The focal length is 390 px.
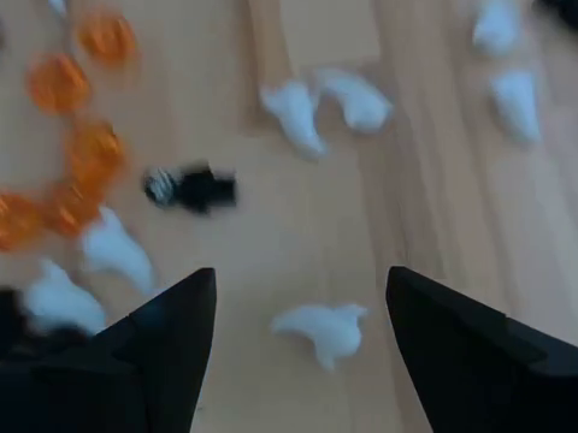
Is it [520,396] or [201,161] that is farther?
[201,161]

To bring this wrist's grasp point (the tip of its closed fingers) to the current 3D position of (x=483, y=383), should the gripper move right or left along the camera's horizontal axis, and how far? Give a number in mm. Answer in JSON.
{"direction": "right", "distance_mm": 30}

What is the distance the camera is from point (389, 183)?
163 millimetres

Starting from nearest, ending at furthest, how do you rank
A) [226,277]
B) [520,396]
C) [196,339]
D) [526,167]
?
[520,396] < [196,339] < [226,277] < [526,167]

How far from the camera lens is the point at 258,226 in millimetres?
153

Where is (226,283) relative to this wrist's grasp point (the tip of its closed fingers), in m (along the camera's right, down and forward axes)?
(-0.027, 0.006, 0.038)

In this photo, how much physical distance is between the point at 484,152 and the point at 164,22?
15.0 cm

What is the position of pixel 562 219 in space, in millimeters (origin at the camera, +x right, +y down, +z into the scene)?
(112, 1, 168)

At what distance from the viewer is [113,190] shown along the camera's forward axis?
5.90 inches

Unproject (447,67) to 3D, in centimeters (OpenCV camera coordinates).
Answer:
(7.0, -6.6, 17.9)

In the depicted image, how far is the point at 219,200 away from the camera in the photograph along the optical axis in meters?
0.147

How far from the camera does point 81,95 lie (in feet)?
0.512

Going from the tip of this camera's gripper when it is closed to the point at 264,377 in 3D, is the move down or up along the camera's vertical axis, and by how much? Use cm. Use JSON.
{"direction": "down", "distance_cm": 3.9}

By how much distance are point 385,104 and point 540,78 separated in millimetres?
73

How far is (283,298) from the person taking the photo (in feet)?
0.486

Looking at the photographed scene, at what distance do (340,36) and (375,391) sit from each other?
5.82 inches

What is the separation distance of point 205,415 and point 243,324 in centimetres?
3.4

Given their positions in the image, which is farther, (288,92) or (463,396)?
(288,92)

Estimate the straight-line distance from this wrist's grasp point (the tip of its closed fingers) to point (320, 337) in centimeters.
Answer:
4.6

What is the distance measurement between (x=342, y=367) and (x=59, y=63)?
16.7 cm

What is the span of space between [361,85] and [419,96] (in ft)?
0.087

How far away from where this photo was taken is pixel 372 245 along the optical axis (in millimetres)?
156

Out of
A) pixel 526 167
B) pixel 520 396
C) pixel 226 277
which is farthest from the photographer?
pixel 526 167

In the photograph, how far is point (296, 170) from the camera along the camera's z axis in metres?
0.160

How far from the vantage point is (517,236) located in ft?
0.538

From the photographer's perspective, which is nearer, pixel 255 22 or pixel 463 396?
pixel 463 396

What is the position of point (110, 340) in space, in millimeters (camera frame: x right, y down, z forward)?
(-30, 21, 64)
